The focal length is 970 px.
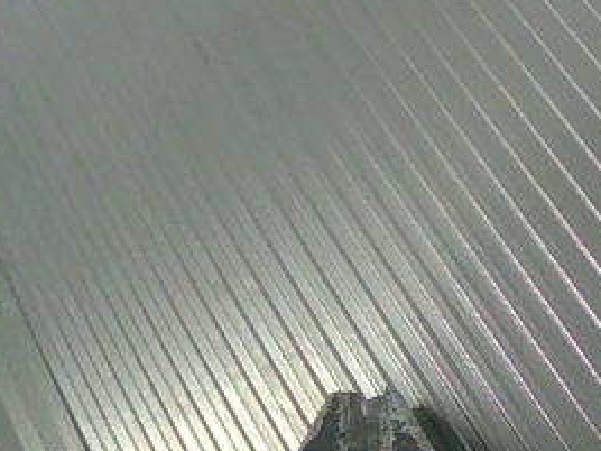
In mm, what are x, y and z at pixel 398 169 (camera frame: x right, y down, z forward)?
(17, -9, 164)

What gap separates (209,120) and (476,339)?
0.064 metres

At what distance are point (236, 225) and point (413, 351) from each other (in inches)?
1.54

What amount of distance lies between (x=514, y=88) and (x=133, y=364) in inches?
3.15

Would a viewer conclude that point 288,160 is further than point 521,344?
Yes

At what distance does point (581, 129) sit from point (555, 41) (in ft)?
0.054

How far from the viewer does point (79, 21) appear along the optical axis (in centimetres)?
19.5

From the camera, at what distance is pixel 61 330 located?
0.175 metres

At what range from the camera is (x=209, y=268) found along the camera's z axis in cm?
16.9

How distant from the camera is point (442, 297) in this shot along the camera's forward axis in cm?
15.4

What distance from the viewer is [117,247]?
17.7 cm

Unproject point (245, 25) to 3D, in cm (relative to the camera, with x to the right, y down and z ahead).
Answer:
(-1.0, -3.6, 18.3)

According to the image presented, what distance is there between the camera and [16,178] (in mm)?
188

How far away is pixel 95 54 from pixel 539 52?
84 millimetres

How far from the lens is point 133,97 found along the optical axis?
0.609ft

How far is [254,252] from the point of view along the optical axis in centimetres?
16.8

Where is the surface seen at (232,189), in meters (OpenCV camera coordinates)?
(-0.012, -0.006, 0.173)

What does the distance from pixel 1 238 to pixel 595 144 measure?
0.108 m

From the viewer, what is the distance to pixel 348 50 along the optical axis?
0.175 meters
